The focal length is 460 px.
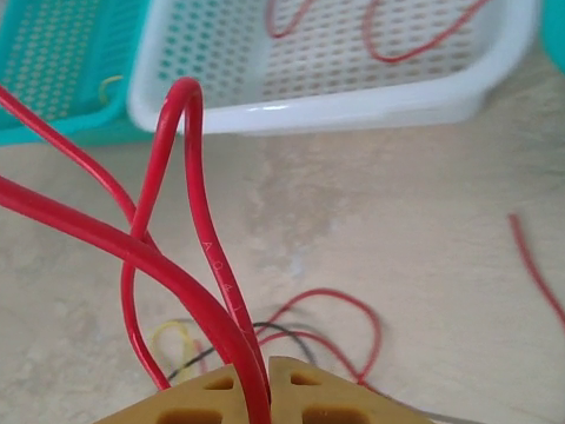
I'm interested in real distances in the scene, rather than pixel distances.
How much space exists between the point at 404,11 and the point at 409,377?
267 mm

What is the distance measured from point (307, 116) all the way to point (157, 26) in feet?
0.571

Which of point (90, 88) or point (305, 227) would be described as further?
point (90, 88)

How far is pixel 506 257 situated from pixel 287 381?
0.791 feet

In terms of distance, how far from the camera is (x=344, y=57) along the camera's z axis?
376 millimetres

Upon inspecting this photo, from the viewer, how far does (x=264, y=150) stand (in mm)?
401

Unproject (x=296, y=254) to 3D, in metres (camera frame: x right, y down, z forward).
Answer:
(0.010, 0.033, 0.356)

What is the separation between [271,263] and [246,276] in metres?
0.025

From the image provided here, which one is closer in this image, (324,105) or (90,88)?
(324,105)

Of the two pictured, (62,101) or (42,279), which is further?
(62,101)

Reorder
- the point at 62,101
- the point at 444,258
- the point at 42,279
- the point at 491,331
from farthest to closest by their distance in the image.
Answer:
the point at 62,101, the point at 42,279, the point at 444,258, the point at 491,331

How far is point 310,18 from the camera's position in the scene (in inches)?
16.01

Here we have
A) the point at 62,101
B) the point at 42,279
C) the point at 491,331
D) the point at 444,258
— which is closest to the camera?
the point at 491,331

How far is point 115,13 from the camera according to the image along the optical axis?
22.92 inches

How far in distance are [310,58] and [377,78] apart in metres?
0.068

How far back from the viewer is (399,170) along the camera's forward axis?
0.333 metres

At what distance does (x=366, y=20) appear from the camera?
37.4 centimetres

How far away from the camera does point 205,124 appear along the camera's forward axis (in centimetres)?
29.4

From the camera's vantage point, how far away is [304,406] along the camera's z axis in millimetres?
72

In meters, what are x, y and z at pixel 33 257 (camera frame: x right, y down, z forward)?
(-0.295, 0.054, 0.535)

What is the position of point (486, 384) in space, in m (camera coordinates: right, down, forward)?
(0.117, 0.099, 0.269)

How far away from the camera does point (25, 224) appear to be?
1.850 ft

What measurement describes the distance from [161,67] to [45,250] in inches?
11.66
